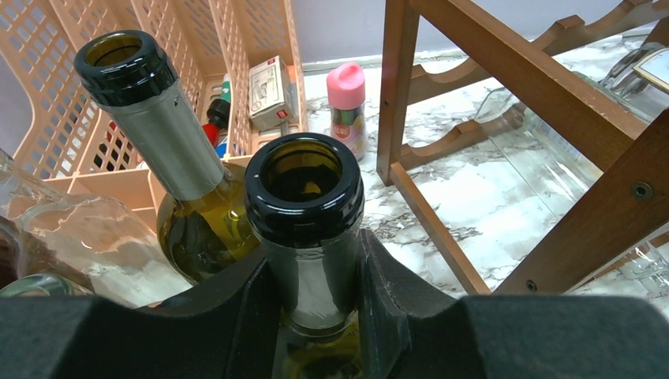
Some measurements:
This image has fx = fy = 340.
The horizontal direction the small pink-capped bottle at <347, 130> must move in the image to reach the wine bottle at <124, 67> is left.
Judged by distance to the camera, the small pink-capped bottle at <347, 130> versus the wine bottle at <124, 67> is farther.
